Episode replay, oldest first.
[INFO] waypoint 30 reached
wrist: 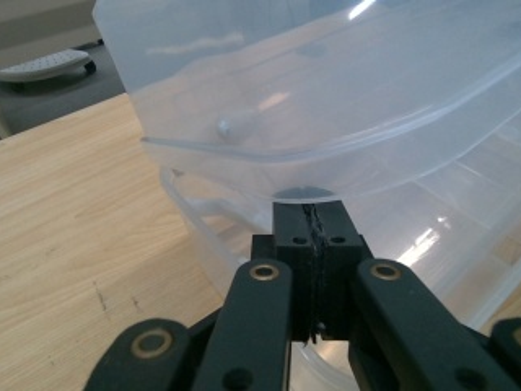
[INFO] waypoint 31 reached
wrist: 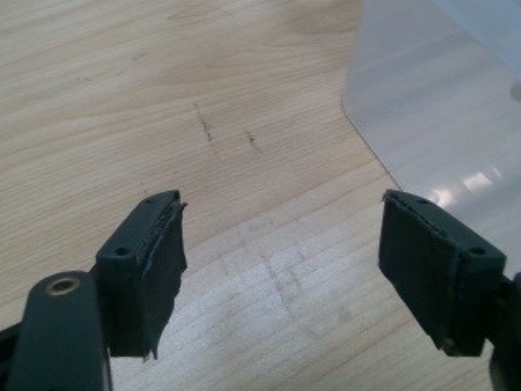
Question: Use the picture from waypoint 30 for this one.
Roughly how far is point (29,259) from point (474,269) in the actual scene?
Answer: 36.2 cm

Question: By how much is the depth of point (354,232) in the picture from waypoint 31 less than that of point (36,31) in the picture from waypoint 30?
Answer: 97.8 cm

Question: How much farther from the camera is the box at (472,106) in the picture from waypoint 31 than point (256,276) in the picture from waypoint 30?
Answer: 5.0 cm

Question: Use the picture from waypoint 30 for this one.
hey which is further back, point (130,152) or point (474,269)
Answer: point (130,152)

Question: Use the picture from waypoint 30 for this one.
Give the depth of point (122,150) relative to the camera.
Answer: 39.6 cm

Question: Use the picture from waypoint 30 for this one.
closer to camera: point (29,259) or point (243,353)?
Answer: point (243,353)

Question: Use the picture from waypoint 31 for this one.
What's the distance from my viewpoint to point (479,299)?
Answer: 7.2 cm

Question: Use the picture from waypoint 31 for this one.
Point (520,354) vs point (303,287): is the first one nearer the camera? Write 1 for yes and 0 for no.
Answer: 1

